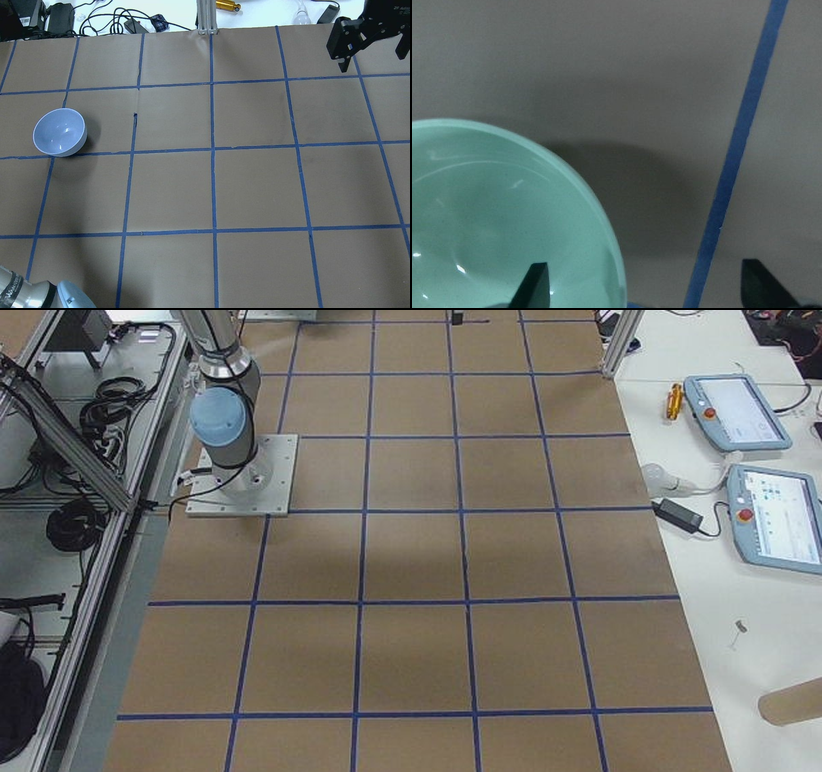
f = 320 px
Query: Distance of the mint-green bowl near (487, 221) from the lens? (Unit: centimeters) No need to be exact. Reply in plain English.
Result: The depth is 19 cm.
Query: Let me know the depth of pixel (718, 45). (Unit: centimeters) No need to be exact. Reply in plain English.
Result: That's 18 cm.
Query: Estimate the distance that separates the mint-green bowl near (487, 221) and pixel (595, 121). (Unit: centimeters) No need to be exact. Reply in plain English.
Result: It's about 9 cm.
